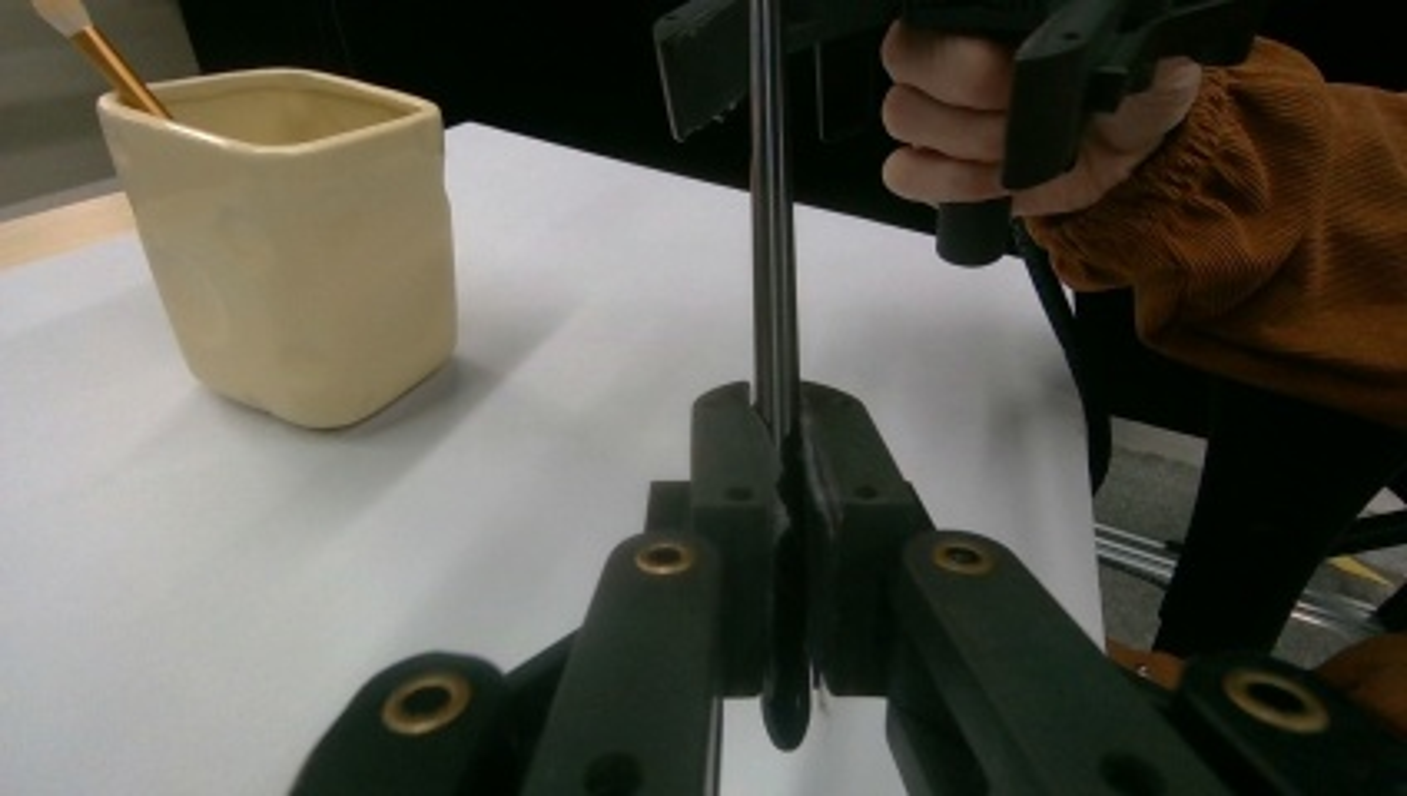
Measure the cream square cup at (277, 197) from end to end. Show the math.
Real size ≈ 13.6 cm
Edge pixels: (266, 72), (297, 422)
Size in pixels = √((297 − 266)² + (422 − 72)²) = 351 px
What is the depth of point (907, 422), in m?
0.33
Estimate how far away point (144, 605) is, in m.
0.20
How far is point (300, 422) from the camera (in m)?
0.27
